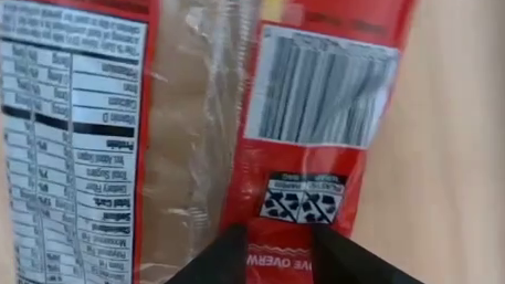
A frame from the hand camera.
**Looking at the barcode located at (x=324, y=75), how wide is it? Reply in plain English.**
The breadth of the barcode located at (x=324, y=75) is about 0.033 m.

**Please estimate how far the popcorn bag located at (x=197, y=84) lies from the barcode located at (x=324, y=75). Reply in plain English.**
The actual distance between the popcorn bag located at (x=197, y=84) and the barcode located at (x=324, y=75) is close to 0.029 m.

**How far is the popcorn bag located at (x=197, y=84) from me, looking through this camera? Reply in plain English.**
The range from the camera to the popcorn bag located at (x=197, y=84) is 0.084 m.

